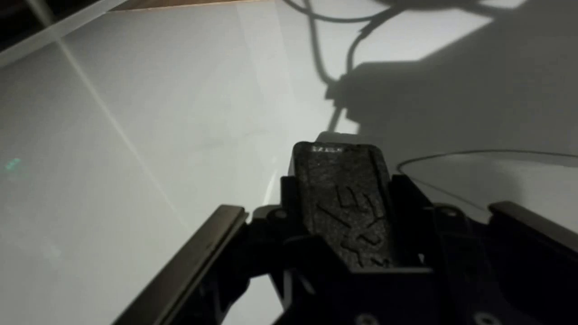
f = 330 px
I'm wondering how far the surface at <204, 286> is from the surface at <211, 311>. Reply in plain English. Answer: My estimate is 7 millimeters.
How much farther into the scene does the surface at <249, 280> lie than the surface at <508, 312>? Reply in plain English. Answer: Something like 49 millimeters.
I want to know how far the surface at <355, 176> is from the camera. Reply in plain English. Answer: 162 millimeters or so.
Find the depth of the surface at <204, 286>. Reply in plain English. Answer: 89 millimeters from the camera.
I want to know how far the surface at <340, 224> is from the surface at <249, 280>. Reply in plain English. Answer: 46 millimeters
How far from the camera would you say the surface at <340, 224> is? Reply in plain English. Answer: About 143 millimeters.
How far back from the lens is the surface at <211, 311>? Reply in plain English. Answer: Somewhere near 89 millimeters.
If I'm looking through this camera, how far away is the surface at <375, 236>? Reply in plain English. Answer: 140 millimeters or so.
